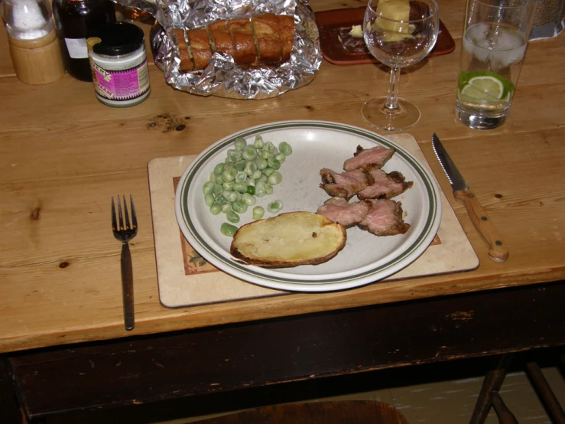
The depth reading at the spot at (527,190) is 39.0 inches.
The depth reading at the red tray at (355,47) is 46.8 inches.
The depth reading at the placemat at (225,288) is 34.7 inches.
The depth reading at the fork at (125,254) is 35.7 inches.
